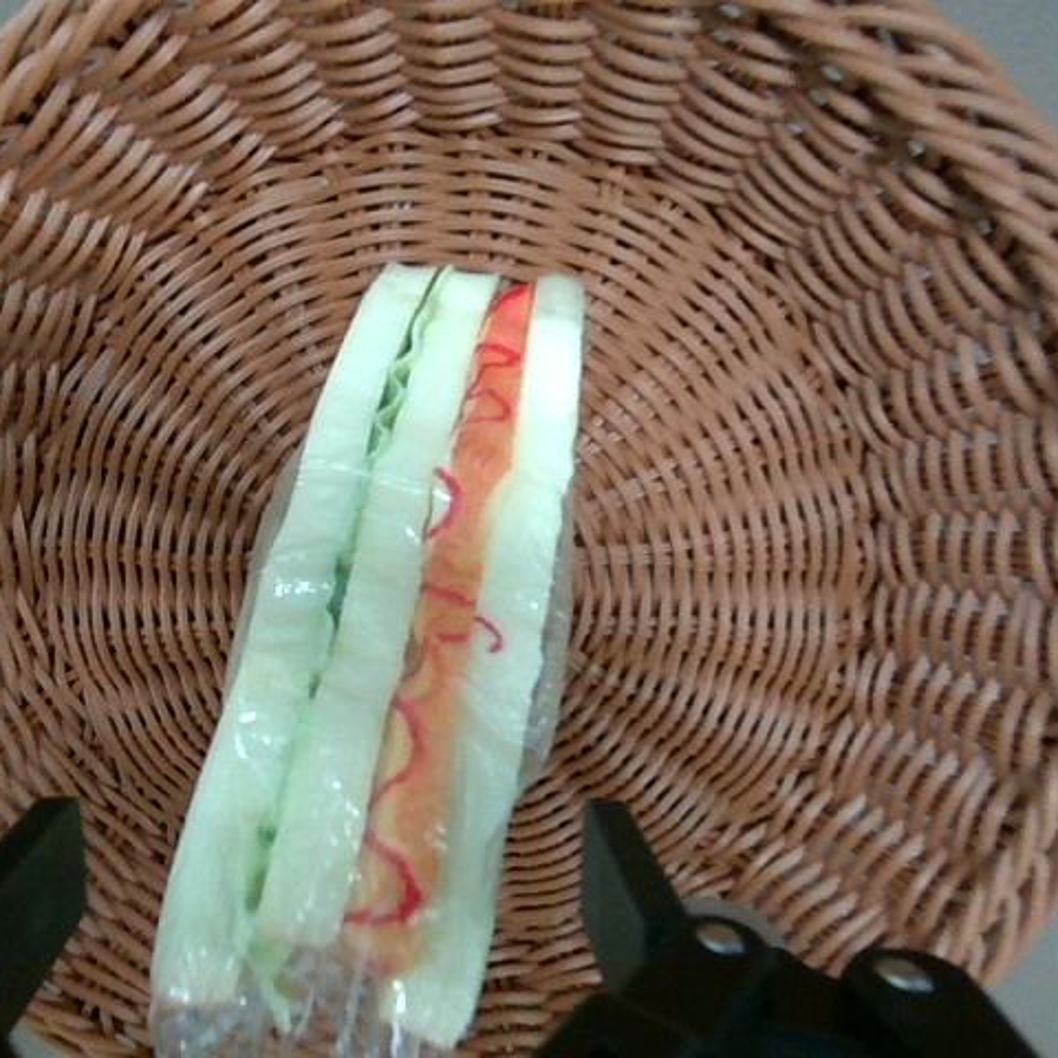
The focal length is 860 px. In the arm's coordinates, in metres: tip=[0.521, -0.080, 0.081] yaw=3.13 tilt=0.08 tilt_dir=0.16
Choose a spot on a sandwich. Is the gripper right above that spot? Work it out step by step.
Sandwich: pixel (397, 662)
Where the gripper would land: (339, 814)
Gap right in the image ≈ 0.013 m
Gap up in the image ≈ 0.037 m
Image right, in the arm's axes = (cos(yaw), sin(yaw)) = (cos(3.13), sin(3.13)) = (-1.000, 0.012)
Image up, in the arm's axes = (-sin(yaw), cos(yaw)) = (-0.012, -1.000)
Move = gap right · image right + gap up · image up = 0.013 · (-1.000, 0.012) + 0.037 · (-0.012, -1.000) = (-0.013, -0.037) m
New position = tip + move = (0.521, -0.080) + (-0.013, -0.037) = (0.508, -0.117) m
Length of the move = √((-0.013)² + (-0.037)²) = 0.039 m
Lined up (within 0.02 m)? 0.039 ≥ 0.02, so no
